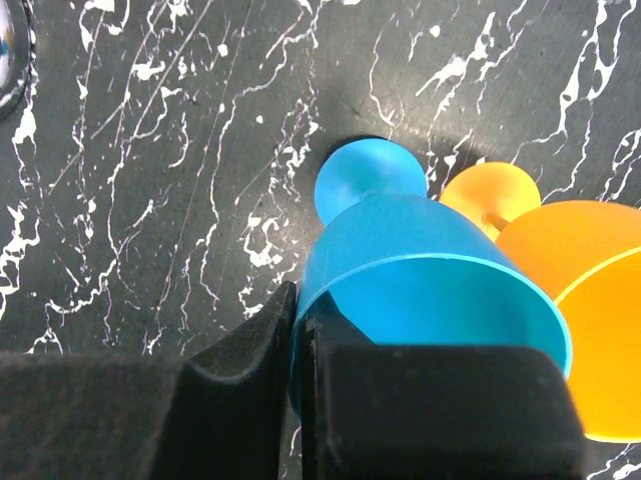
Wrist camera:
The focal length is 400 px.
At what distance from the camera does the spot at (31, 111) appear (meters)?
Maybe 0.274 m.
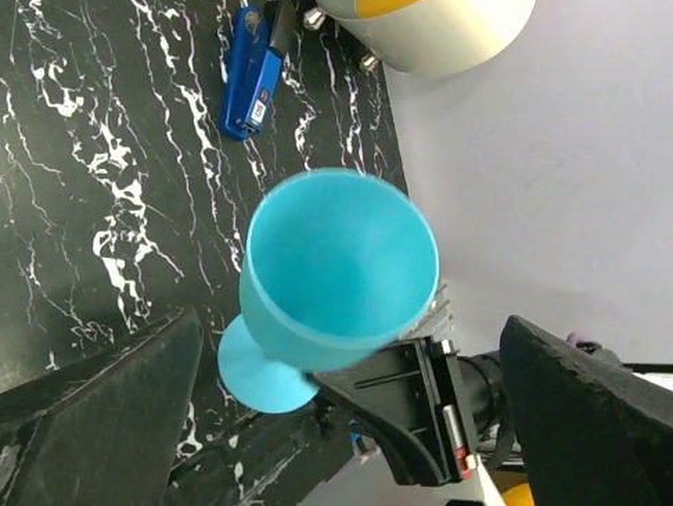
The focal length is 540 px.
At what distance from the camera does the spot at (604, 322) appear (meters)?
Maybe 0.802 m.
